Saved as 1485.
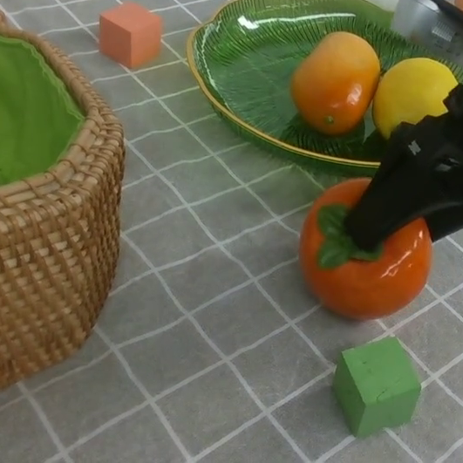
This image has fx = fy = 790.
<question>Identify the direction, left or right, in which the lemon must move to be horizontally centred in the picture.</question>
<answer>Left</answer>
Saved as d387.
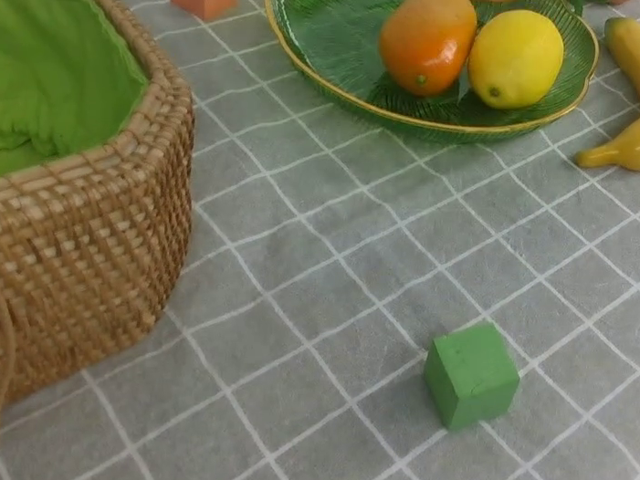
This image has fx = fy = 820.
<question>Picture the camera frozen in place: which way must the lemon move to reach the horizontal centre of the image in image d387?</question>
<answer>Left</answer>
